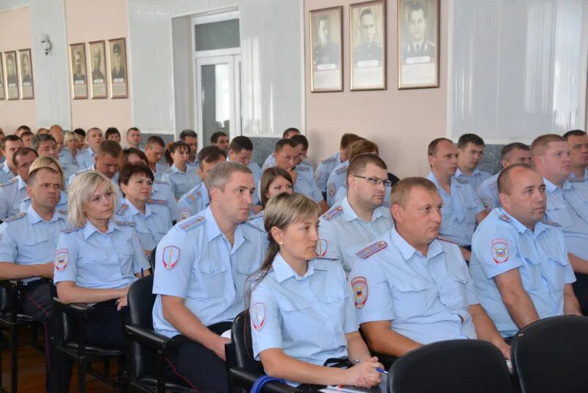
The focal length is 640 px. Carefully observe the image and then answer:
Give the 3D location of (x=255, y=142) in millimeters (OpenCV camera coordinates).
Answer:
(-494, -691, 8172)

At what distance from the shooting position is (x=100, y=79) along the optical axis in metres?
10.8

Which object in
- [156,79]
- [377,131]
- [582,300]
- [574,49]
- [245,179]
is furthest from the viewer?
[156,79]

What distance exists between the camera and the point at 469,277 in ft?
8.38

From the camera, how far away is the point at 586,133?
202 inches

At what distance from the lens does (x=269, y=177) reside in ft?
12.1

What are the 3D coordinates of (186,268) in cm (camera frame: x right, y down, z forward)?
(-44, 30, 261)

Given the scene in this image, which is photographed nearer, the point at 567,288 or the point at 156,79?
the point at 567,288

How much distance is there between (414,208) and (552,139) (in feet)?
6.18

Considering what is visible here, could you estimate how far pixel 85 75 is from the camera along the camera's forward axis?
11.1 meters

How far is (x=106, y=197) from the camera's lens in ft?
10.3

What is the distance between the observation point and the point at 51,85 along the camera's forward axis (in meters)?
12.0

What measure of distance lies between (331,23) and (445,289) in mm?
5120

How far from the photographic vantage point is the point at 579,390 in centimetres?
186

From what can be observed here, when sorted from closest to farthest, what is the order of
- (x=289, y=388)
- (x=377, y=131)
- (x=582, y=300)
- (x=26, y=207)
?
(x=289, y=388) < (x=582, y=300) < (x=26, y=207) < (x=377, y=131)

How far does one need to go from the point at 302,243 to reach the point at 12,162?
4.58 m

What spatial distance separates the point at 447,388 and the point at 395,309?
0.81m

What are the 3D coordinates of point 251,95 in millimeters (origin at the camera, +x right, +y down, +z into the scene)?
(-556, -1306, 8258)

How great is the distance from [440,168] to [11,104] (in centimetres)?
1118

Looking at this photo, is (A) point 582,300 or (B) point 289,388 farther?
(A) point 582,300

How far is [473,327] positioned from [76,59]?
33.6 ft

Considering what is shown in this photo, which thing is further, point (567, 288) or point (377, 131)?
point (377, 131)

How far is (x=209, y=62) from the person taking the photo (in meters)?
9.02
